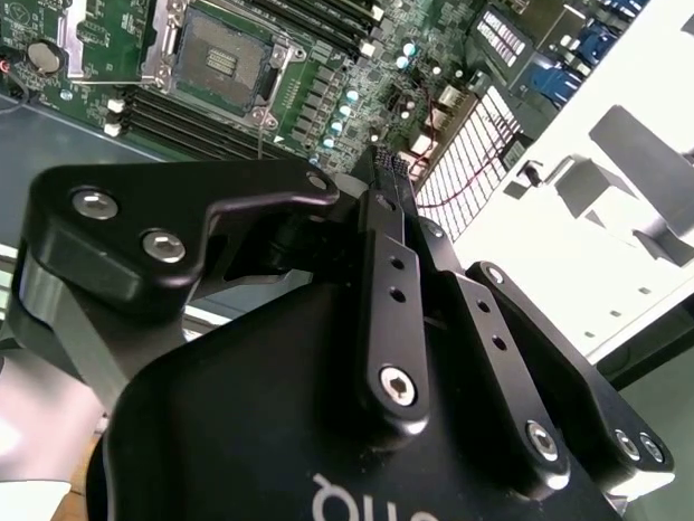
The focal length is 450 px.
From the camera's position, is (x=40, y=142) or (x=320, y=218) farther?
(x=40, y=142)

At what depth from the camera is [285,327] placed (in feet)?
0.261

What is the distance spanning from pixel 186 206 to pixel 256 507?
54 mm

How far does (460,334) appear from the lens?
9.5 cm

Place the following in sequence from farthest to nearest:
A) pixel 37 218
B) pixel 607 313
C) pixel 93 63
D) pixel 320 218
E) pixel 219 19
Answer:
pixel 607 313
pixel 93 63
pixel 219 19
pixel 320 218
pixel 37 218

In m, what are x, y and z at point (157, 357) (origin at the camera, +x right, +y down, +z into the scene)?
(-0.030, 0.015, 0.069)

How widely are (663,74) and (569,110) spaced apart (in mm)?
219

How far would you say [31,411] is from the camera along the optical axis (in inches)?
14.76

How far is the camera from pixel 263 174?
4.19 inches

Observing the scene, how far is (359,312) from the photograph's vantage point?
8.2 centimetres

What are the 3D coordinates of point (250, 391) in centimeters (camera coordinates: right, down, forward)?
(-1.4, 1.9, 6.5)

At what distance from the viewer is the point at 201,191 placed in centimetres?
9.0

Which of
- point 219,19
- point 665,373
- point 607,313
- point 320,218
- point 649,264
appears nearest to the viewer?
point 320,218

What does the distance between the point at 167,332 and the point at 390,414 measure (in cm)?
3.9

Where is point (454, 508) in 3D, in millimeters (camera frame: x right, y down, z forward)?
(16, 37, 66)

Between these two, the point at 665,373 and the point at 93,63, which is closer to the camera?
the point at 93,63

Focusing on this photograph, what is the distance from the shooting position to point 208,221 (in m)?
0.085

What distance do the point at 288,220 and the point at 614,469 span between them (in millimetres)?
88

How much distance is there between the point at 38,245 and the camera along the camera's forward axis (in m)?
0.070

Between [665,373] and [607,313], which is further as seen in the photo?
[665,373]

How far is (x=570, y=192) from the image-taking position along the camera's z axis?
0.371m

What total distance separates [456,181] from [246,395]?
0.733 feet

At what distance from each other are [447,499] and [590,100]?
0.538 ft
